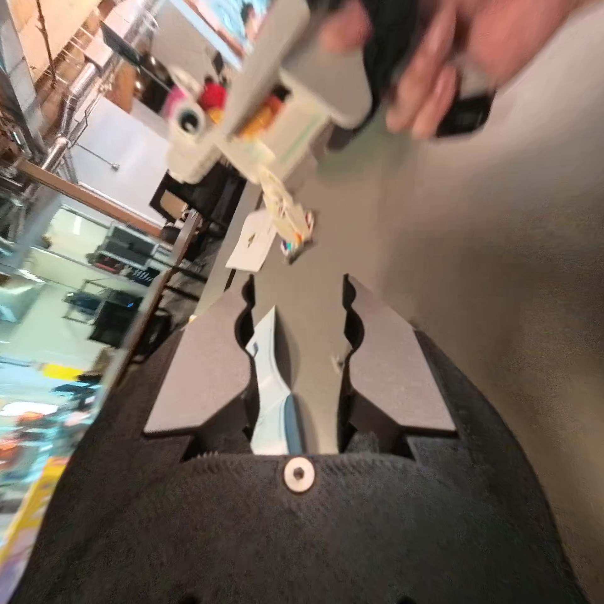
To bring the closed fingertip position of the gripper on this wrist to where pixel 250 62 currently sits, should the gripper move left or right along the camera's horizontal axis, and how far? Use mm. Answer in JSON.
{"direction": "left", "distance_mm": 24}

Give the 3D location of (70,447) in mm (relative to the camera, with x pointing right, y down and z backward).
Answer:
(-4047, 2554, -4438)

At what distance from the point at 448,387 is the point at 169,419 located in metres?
0.076

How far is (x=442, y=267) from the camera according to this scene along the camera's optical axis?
0.170m

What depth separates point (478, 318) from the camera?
0.142m

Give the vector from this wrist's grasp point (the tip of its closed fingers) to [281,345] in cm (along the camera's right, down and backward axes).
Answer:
(-2.3, 6.3, -12.6)

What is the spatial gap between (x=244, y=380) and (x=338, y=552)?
0.043m

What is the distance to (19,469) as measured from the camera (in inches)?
152.12

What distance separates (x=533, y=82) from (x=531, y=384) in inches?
7.80

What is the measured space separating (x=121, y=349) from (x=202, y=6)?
21.901 feet

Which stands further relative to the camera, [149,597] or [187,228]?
[187,228]

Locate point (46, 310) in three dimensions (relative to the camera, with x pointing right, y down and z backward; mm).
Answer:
(-4809, 157, -4768)

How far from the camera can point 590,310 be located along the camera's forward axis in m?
0.110

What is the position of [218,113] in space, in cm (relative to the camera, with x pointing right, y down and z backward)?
(-4.4, -9.9, -13.4)

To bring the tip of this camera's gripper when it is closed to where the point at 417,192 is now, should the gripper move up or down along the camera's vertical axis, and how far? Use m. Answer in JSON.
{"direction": "up", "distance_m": 0.076}

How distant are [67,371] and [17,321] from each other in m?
1.214

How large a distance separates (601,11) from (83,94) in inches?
265.10

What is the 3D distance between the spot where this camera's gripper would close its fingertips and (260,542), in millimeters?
124

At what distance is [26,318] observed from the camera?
4.601 metres

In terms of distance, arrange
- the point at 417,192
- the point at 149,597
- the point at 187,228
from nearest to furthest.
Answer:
the point at 149,597
the point at 417,192
the point at 187,228

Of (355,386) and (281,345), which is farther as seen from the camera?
(281,345)

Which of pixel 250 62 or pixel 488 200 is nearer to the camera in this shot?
pixel 250 62

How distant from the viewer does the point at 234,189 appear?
210.6 cm

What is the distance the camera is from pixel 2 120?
10.284 feet

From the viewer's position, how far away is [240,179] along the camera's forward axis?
2123 millimetres

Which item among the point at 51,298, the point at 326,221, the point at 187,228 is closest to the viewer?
the point at 326,221

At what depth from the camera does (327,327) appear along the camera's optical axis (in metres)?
0.233
